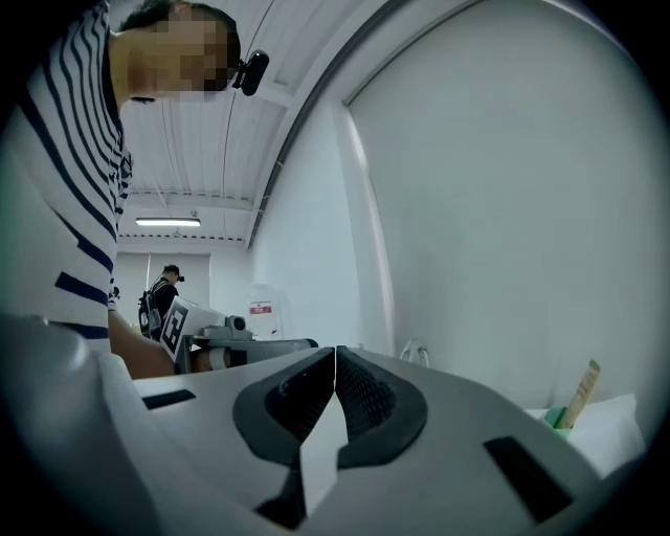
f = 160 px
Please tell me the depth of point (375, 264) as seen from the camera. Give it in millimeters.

Somewhere near 641 millimeters.

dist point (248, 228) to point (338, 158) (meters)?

Roughly 2.903 meters.

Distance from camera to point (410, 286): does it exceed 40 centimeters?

yes

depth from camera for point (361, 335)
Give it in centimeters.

That's 53.6 centimeters.

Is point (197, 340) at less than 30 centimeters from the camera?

yes

